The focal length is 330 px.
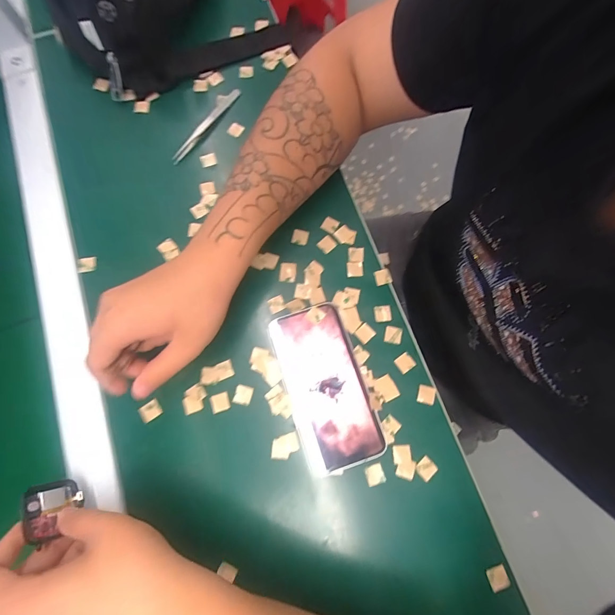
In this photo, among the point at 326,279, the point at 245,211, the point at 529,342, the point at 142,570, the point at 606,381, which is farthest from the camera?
the point at 326,279

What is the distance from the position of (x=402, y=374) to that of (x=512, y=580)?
0.187 metres

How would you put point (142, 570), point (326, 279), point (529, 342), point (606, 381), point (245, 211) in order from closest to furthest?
point (606, 381) → point (142, 570) → point (529, 342) → point (245, 211) → point (326, 279)

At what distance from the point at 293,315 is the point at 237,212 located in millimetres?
108

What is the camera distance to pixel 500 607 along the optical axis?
0.866 ft

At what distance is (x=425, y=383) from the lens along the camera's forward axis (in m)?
0.311

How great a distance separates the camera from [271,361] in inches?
12.39

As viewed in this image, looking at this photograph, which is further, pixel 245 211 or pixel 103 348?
pixel 245 211

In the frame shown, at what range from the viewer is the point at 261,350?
1.041 ft

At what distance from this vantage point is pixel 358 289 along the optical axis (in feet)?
1.091

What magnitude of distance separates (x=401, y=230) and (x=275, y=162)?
1.045ft

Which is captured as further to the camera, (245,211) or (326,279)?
(326,279)

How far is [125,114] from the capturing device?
39.2 cm

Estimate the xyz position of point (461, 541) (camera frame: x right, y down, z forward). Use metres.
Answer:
(0.136, 0.206, 0.290)

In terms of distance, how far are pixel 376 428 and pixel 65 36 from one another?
55.2 centimetres

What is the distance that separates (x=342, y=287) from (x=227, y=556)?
26.4 centimetres

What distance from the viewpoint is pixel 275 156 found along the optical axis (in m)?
0.285

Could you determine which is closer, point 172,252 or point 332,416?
point 332,416

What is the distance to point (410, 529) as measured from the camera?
0.304m

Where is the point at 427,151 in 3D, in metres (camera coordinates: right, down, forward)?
(0.435, -0.568, 1.193)

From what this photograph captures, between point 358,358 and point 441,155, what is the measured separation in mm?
1155

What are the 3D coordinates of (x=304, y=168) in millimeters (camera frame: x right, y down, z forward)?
(-3, -126, 297)

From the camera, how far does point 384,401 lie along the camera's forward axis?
0.306 m
